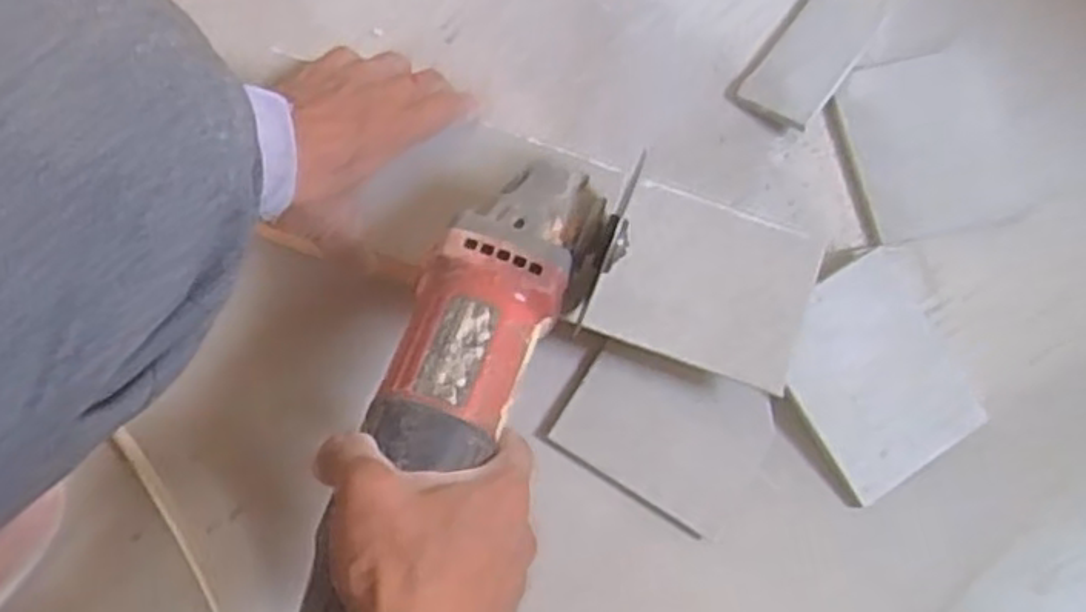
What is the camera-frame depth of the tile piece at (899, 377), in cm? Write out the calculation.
Edge pixels: (821, 282), (933, 460)
Physical size across the line of sight ≈ 12.4 cm
Size in pixels = √((933 − 821)² + (460 − 282)²) = 210 px
Focal length ≈ 960 px
Distance = focal length × physical size / size in pixels = 960 × 12.4 / 210 = 56.7 cm
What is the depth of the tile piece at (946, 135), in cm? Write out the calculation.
Edge pixels: (915, 58), (953, 231)
Physical size across the line of sight ≈ 11.4 cm
Size in pixels = √((953 − 915)² + (231 − 58)²) = 177 px
Distance = focal length × physical size / size in pixels = 960 × 11.4 / 177 = 61.8 cm
